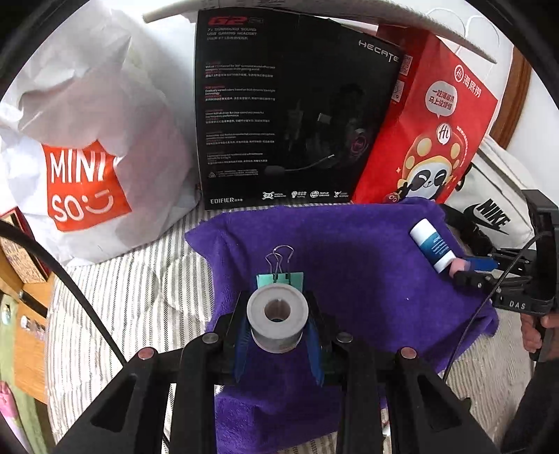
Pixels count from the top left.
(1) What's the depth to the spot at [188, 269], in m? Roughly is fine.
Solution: 0.21m.
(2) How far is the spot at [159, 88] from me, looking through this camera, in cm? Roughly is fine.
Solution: 13cm.
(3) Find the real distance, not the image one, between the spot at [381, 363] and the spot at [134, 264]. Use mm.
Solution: 244mm.
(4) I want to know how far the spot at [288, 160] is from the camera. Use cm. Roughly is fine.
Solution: 23cm.
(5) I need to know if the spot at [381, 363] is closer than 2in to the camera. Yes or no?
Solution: No.
